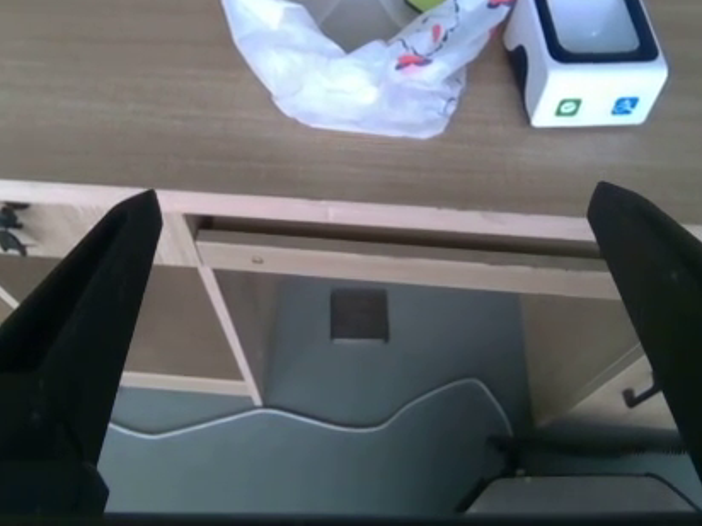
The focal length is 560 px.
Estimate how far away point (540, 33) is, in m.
0.42
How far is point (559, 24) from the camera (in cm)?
42.4
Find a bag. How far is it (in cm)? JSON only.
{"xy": [356, 60], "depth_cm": 37.8}
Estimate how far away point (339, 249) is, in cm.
50.6
